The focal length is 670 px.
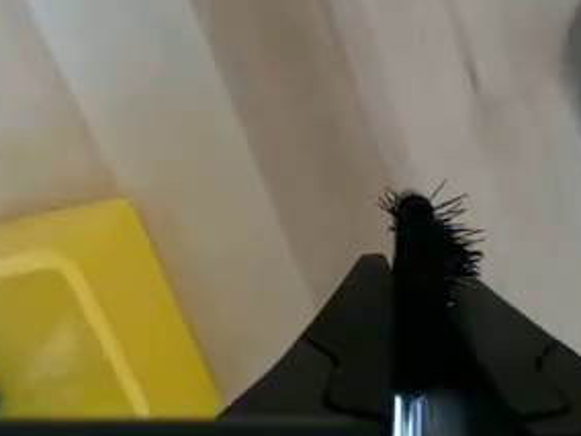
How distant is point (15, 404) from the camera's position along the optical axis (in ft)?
0.837

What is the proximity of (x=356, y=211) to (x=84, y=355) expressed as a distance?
0.110 meters

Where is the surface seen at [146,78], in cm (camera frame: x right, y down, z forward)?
(-4.0, -3.9, 18.9)

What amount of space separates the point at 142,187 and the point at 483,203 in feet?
0.337

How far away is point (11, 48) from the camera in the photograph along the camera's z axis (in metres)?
0.191

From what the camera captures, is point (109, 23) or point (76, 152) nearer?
point (109, 23)

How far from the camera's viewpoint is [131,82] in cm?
19.0

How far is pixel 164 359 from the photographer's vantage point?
0.196 m

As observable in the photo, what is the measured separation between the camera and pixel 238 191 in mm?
202

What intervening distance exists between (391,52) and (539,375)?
12.5cm

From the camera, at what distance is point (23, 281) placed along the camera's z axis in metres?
0.227

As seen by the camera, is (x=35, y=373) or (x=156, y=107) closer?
(x=156, y=107)

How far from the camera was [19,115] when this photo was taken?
201 millimetres

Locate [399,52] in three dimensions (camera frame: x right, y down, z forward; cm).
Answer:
(3.0, -4.5, 17.4)

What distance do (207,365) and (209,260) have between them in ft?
0.134

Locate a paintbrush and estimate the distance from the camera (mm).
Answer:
(412, 226), 106 mm

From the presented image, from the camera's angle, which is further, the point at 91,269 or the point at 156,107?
the point at 156,107

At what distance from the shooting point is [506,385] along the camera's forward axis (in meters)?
0.064
